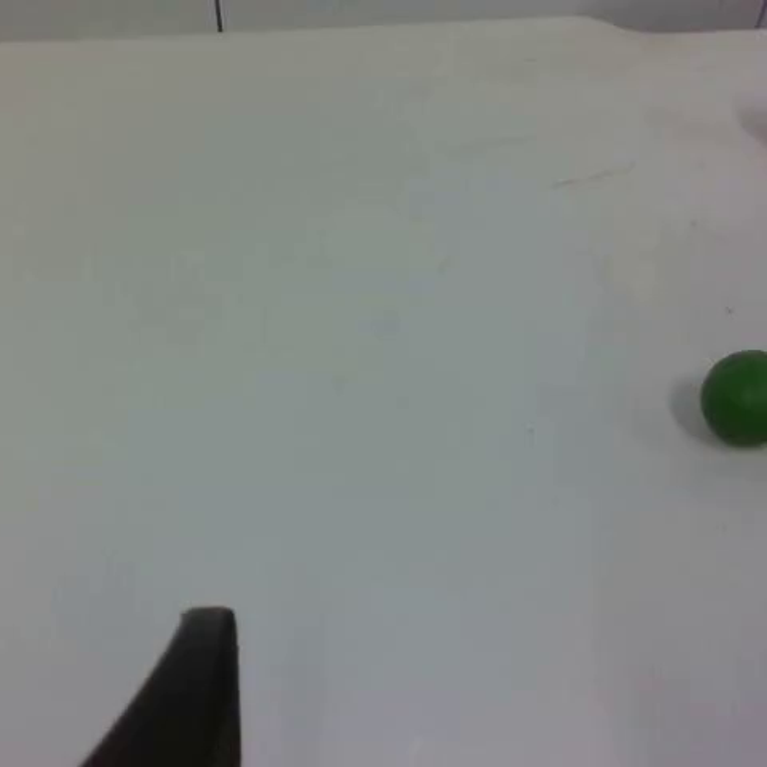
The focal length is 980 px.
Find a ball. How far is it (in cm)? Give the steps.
Position in the image: (735, 397)
Opposite edges: (732, 353), (732, 446)
Apparent size = 446 − 353 = 93 px
True size ≈ 4.4 cm
Depth = focal length × true size / apparent size = 980 × 4.4 / 93 = 46.4 cm
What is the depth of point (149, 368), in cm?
52.4
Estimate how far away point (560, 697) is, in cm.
39.5
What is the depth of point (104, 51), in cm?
74.2
